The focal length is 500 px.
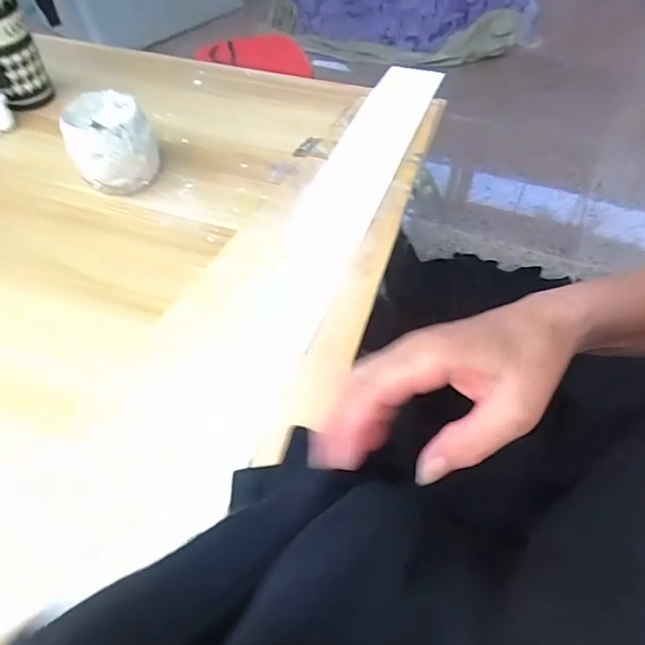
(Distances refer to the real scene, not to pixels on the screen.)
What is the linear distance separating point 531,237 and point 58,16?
84.42 inches

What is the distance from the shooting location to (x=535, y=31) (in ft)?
7.34

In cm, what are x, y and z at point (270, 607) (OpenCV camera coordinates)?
(-2.4, 13.4, 23.3)

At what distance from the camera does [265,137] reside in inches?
24.40

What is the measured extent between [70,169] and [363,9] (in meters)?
2.20

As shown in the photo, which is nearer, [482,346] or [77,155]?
[482,346]

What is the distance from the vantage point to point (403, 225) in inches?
20.19

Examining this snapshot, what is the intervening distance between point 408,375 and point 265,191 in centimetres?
37.3

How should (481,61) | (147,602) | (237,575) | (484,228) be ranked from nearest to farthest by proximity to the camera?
1. (147,602)
2. (237,575)
3. (484,228)
4. (481,61)

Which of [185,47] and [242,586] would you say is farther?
[185,47]

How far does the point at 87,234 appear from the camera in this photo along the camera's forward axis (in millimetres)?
521

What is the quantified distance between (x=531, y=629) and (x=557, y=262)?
4.556 ft

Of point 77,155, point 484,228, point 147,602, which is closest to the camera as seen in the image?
point 147,602

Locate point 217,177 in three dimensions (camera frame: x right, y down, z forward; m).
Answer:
(-0.122, -0.168, 0.577)

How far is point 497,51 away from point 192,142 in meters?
2.03

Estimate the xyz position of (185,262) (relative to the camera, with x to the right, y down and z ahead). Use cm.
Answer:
(-13.6, -6.0, 49.3)

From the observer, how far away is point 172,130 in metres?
0.64

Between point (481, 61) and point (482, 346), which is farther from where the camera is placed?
point (481, 61)

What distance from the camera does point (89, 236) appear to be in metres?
0.52

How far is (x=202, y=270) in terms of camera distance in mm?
487

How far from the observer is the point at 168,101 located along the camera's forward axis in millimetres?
667

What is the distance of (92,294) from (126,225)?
89 millimetres

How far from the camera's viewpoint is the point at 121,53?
29.19 inches
